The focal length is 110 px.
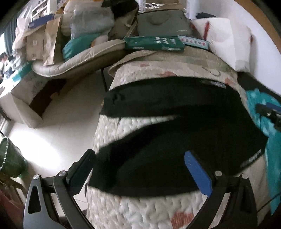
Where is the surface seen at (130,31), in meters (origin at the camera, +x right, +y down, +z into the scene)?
(-0.072, -0.653, 0.616)

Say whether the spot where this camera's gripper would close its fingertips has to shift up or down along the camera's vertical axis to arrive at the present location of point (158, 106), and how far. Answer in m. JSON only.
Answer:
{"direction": "up", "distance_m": 0.066}

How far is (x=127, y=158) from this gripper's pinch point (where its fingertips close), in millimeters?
91

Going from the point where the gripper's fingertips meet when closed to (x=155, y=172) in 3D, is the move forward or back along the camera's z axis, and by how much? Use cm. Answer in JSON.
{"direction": "forward", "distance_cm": 5.4}

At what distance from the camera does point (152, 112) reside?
0.891 feet

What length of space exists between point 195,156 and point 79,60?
60.2 cm

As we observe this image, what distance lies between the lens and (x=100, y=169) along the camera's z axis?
0.183 meters

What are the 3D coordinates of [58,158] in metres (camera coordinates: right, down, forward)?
(-0.522, 0.254, 0.510)

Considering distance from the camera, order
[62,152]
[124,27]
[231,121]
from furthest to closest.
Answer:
[124,27], [62,152], [231,121]

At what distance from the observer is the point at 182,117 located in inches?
10.06

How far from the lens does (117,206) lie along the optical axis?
149 mm

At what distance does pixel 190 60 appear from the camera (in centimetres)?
51.5

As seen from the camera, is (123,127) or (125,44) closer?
(123,127)

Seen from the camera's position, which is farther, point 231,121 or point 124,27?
point 124,27

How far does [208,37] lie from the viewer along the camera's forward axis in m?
0.443

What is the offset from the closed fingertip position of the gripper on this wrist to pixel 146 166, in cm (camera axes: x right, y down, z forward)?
(1.2, 5.6, 6.2)

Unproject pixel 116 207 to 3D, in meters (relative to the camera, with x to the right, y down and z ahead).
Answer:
(-0.044, 0.166, 0.147)

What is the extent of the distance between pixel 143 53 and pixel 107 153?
1.698ft

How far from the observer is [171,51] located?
50.7 centimetres

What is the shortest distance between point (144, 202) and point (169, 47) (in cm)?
63.8

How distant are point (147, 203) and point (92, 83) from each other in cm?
113.9

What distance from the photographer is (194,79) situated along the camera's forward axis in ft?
1.154

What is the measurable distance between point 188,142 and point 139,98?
17.8 cm

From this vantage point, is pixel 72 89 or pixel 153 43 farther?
pixel 72 89

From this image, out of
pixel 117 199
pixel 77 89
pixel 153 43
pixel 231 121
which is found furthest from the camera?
pixel 77 89

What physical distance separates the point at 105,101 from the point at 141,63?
0.934ft

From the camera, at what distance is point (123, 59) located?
0.495 meters
